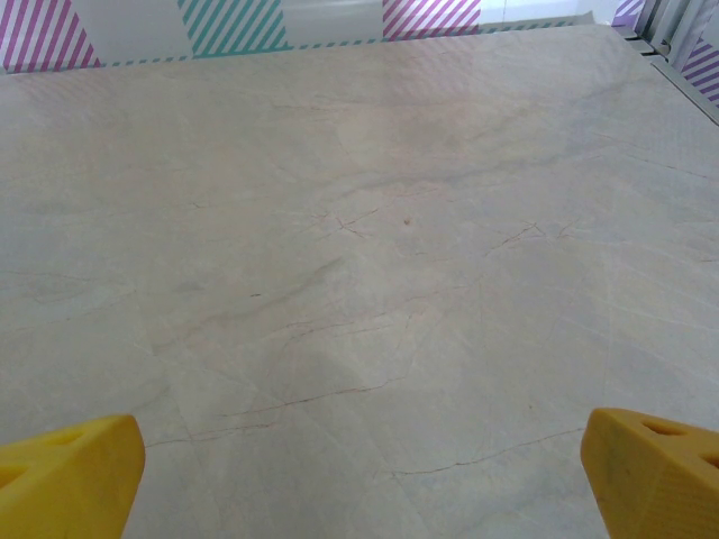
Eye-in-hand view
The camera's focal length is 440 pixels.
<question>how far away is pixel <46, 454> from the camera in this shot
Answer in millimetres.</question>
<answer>74 millimetres</answer>
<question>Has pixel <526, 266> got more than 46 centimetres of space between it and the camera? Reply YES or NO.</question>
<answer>NO</answer>
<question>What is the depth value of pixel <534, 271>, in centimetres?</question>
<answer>20.9 centimetres</answer>
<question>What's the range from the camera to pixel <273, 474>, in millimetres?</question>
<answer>157 millimetres</answer>
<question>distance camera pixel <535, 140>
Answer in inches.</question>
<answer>10.9 inches</answer>
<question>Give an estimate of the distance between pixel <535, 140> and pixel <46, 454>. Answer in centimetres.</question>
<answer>28.5 centimetres</answer>
